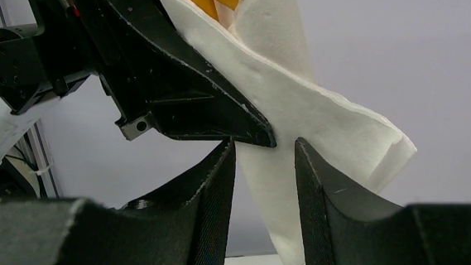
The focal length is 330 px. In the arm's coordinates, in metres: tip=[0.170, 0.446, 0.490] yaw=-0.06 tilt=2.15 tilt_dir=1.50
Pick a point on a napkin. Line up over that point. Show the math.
Napkin: at (258, 50)
Where the gripper would land: (266, 141)
Error right in the image ≈ -0.002 m
Error up in the image ≈ -0.004 m
Image right, in the arm's axes = (cos(yaw), sin(yaw)) = (cos(-0.06), sin(-0.06)) = (0.998, -0.060)
Image up, in the arm's axes = (-sin(yaw), cos(yaw)) = (0.060, 0.998)
Move = error right × image right + error up × image up = -0.002 × (0.998, -0.060) + (-0.004) × (0.060, 0.998) = (-0.002, -0.004) m
Goal = tip + move = (0.170, 0.446) + (-0.002, -0.004) = (0.168, 0.442) m
Distance to move = √((-0.002)² + (-0.004)²) = 0.004 m
Lined up before the move (within 0.02 m)? 0.004 < 0.02, so yes
